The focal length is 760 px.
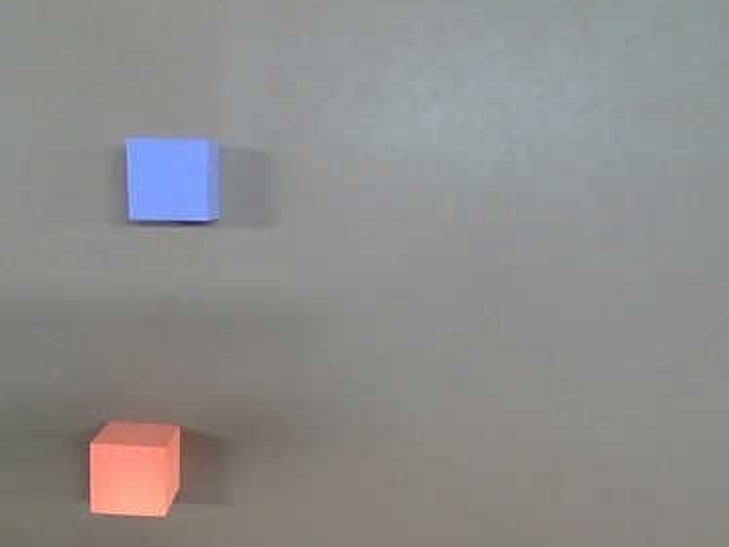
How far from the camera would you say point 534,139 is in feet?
2.074

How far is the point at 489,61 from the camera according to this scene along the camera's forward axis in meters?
0.625

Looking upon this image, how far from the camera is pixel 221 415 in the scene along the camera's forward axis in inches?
25.66

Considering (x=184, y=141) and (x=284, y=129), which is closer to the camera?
(x=184, y=141)

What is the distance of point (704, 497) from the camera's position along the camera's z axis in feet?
2.198

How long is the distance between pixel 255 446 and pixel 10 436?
0.710 ft

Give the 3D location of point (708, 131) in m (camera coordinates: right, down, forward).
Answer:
(0.281, -0.114, 0.635)

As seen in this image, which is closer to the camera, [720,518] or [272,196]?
[272,196]

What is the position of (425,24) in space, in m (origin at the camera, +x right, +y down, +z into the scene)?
(0.048, -0.195, 0.620)

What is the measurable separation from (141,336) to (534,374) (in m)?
0.340

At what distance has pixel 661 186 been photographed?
2.096 feet

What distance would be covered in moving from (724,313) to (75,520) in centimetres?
60.1

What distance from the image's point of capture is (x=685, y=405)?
0.660m

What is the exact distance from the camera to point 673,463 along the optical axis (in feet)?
2.186

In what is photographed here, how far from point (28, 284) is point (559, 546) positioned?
0.523m

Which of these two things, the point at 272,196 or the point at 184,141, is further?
the point at 272,196

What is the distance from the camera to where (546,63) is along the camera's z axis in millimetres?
626

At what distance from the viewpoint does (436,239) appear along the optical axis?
2.097 ft

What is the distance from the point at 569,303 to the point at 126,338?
1.247ft

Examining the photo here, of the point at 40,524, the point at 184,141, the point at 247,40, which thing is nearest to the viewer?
the point at 184,141

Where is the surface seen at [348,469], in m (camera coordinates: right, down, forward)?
(-0.014, 0.175, 0.660)

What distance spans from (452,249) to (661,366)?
0.211 m

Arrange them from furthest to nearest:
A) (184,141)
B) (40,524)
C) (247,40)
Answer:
1. (40,524)
2. (247,40)
3. (184,141)
